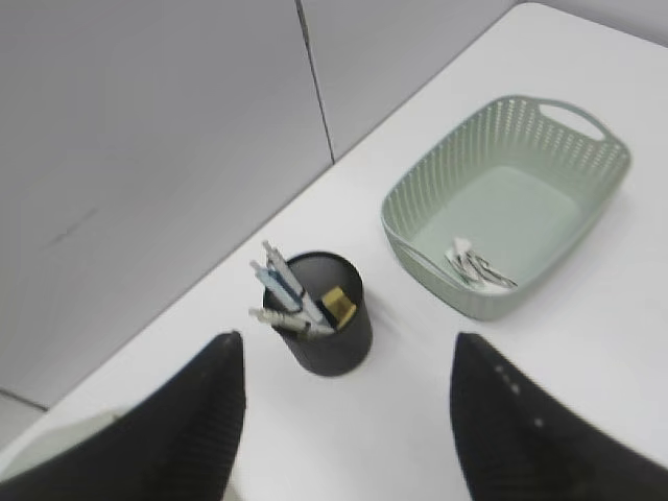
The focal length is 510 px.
[request] Given the point at (236, 269) and the point at (174, 26), return the one closer to the camera.
[reply] point at (174, 26)
[request] For this image, determine the depth of the eraser at (337, 303). I need it in centimeters. Digits only.
[reply] 42.7
[request] what's the gap in depth from the point at (222, 86) to the point at (648, 207)
I need it in centimeters. Digits only.
[reply] 7.9
